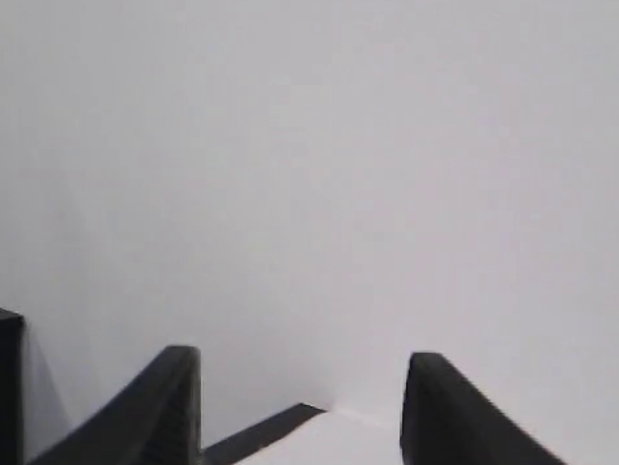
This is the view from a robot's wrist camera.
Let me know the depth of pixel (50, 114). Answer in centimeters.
125.0
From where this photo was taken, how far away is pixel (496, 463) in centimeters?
8.4
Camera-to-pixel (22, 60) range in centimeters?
127.9
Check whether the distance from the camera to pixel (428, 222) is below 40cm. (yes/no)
no
